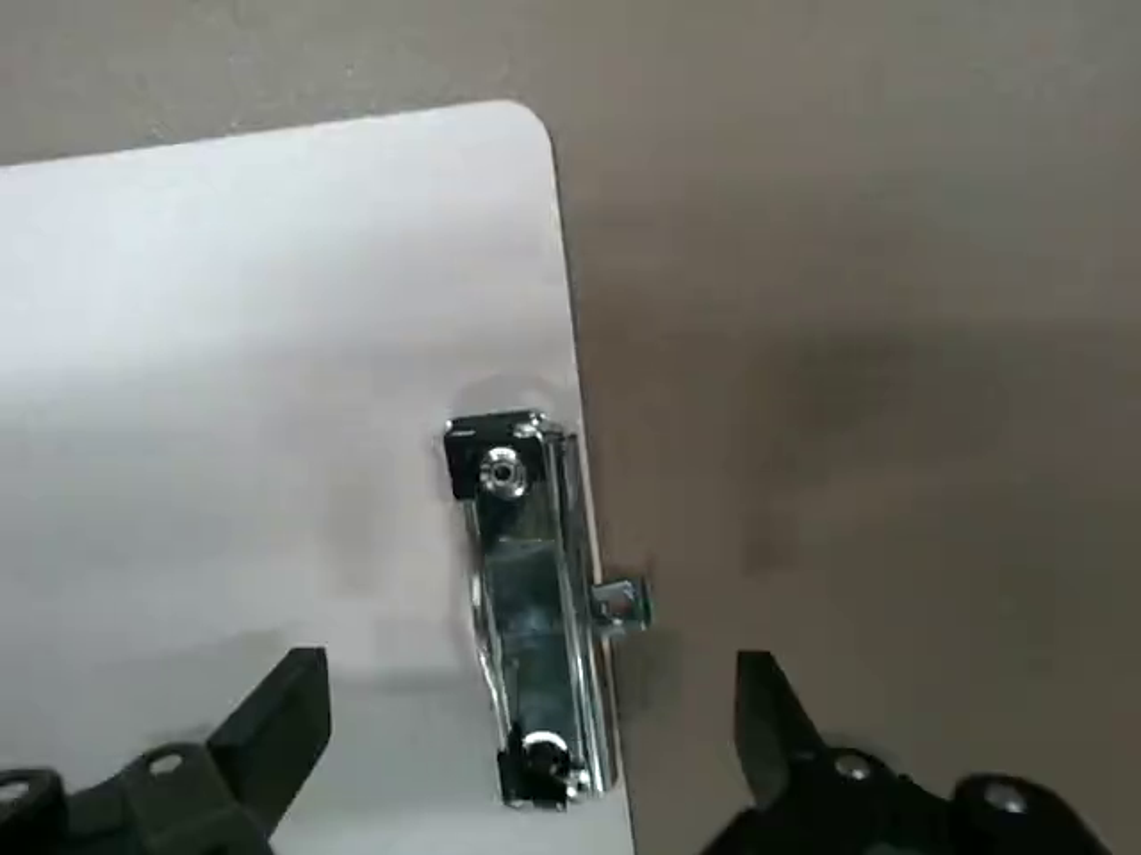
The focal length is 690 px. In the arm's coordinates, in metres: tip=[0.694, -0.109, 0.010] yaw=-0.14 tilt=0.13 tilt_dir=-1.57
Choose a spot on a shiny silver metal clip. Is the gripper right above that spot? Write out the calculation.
Shiny silver metal clip: pixel (530, 606)
Where the gripper would land: (537, 657)
Gap right in the picture ≈ -0.002 m
Gap up in the picture ≈ 0.013 m
Picture right, in the arm's axes = (cos(yaw), sin(yaw)) = (cos(-0.14), sin(-0.14)) = (0.990, -0.140)
Picture up, in the arm's axes = (-sin(yaw), cos(yaw)) = (0.140, 0.990)
Move = gap right × picture right + gap up × picture up = -0.002 × (0.990, -0.140) + 0.013 × (0.140, 0.990) = (0.000, 0.013) m
New position = tip + move = (0.694, -0.109) + (0.000, 0.013) = (0.694, -0.096) m
Length of the move = √(0.000² + 0.013²) = 0.013 m
Lined up (within 0.02 m)? 0.013 < 0.02, so yes
